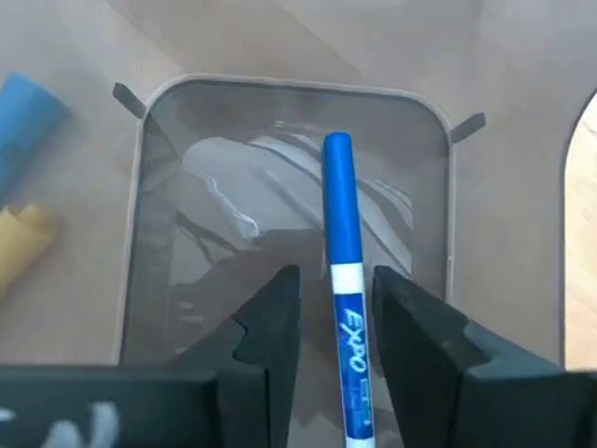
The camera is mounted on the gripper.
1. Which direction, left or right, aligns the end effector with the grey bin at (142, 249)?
Left for the grey bin at (142, 249).
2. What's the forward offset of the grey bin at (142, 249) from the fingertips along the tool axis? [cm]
It's 4.2 cm.
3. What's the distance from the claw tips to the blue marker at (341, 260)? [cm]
1.2 cm.
